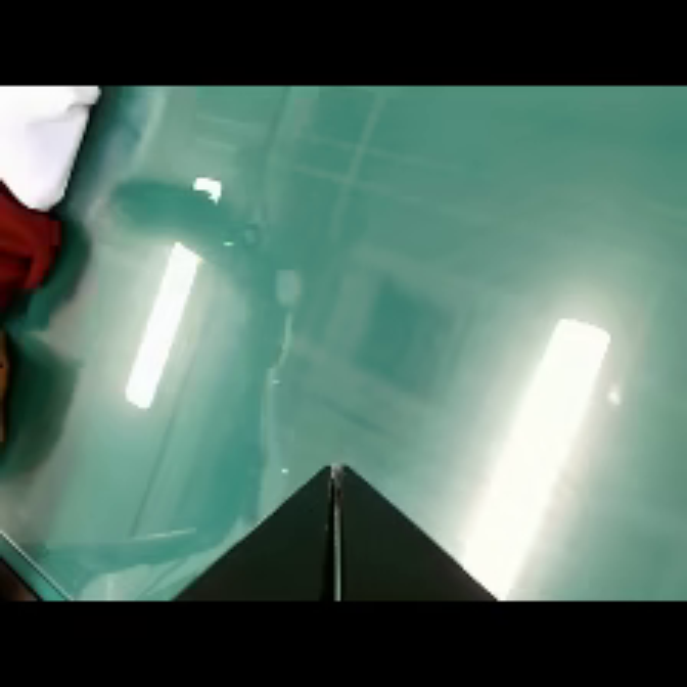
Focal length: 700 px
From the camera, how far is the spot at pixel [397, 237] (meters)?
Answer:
Somewhere near 0.464 m.
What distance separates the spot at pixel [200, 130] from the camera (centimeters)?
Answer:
That's 58.9 cm.
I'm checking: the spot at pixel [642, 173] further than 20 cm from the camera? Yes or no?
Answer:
Yes
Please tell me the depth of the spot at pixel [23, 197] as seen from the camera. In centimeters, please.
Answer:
Estimated at 67.2 cm.
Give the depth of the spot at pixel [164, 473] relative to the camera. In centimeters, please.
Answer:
Looks like 58.2 cm.
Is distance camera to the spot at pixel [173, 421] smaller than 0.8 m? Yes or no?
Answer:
Yes
